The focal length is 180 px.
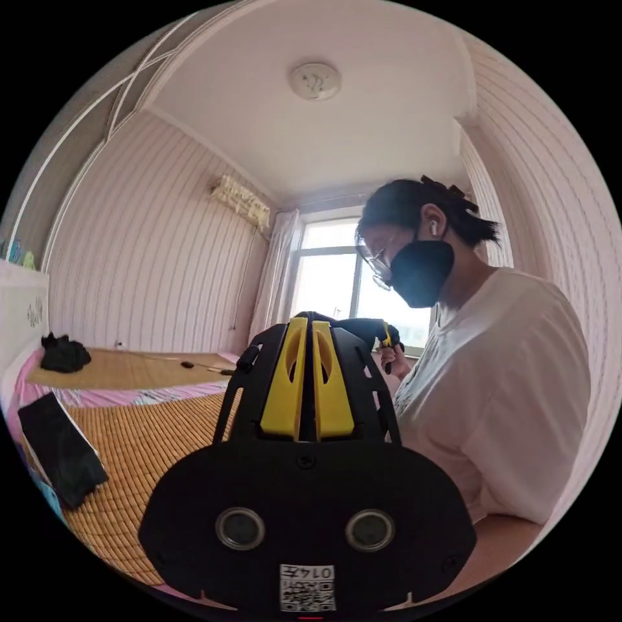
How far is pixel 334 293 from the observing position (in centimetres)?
257.8

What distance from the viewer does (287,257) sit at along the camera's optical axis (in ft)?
8.897

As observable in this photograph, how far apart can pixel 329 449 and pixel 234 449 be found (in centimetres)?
3.1

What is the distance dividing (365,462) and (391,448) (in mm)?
10

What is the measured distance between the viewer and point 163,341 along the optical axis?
172.2 cm

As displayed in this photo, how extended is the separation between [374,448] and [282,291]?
9.227 feet

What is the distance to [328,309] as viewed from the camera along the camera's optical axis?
260.0cm

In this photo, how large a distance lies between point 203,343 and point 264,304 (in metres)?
1.061

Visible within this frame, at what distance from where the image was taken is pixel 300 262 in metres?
2.848

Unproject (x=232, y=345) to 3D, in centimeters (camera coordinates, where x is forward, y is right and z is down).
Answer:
(265.0, -125.6, 44.9)

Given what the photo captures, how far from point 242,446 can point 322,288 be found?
8.782ft

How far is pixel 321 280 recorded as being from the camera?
8.864ft

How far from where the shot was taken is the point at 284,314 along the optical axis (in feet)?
9.568

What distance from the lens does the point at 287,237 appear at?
2650mm

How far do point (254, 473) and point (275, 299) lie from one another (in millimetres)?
2817

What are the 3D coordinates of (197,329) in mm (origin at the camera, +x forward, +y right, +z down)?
(2116, -1526, 168)

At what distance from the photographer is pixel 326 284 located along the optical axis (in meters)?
2.646

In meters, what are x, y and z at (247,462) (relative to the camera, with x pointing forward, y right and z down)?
(0.043, -0.020, 0.045)
